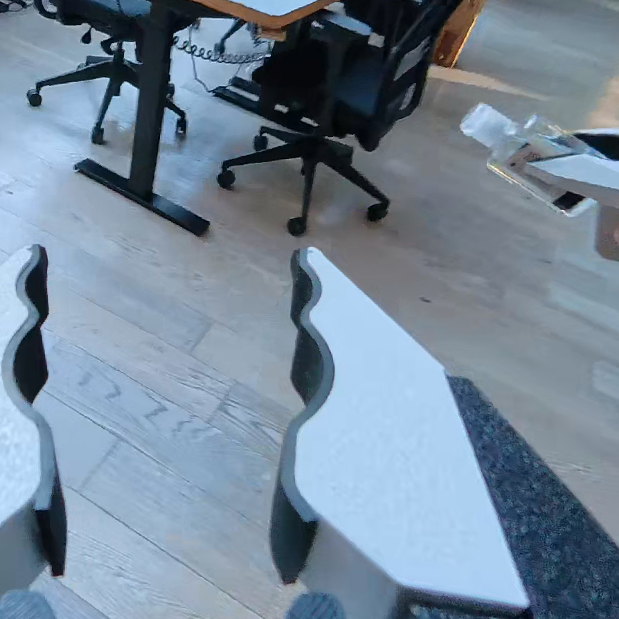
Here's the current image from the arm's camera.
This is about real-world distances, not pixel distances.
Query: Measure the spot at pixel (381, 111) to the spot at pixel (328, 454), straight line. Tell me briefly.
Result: Somewhere around 185.8 cm.
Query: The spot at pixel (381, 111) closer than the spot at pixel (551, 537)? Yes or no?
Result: no
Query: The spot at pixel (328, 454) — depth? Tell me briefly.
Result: The camera is 8.2 cm from the spot at pixel (328, 454).
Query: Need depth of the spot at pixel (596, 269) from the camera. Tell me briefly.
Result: Somewhere near 251.4 cm.
